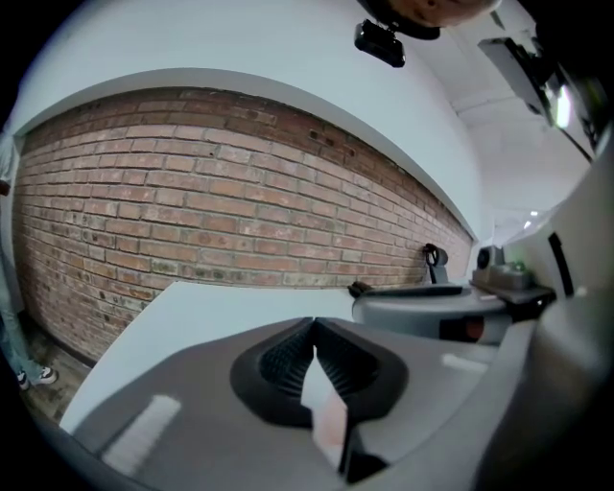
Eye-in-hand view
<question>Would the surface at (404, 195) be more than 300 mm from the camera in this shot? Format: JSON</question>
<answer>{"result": true}</answer>
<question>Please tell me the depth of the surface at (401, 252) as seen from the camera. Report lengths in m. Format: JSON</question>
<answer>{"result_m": 0.764}</answer>
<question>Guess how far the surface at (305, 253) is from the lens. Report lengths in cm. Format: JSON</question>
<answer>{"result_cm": 53.3}</answer>
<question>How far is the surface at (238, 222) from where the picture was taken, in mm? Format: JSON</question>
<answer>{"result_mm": 430}</answer>
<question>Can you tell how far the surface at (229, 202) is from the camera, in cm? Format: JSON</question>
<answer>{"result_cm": 41.1}</answer>
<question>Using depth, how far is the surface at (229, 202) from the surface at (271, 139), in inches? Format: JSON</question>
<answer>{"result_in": 10.3}</answer>
